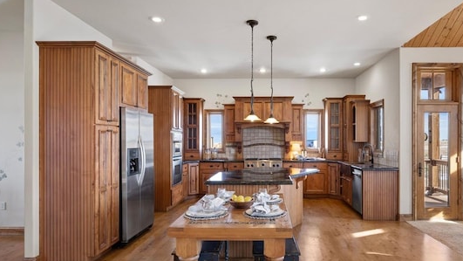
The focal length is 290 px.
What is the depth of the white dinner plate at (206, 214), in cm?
230.1
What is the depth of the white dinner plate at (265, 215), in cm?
232.2
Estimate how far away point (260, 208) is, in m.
2.359
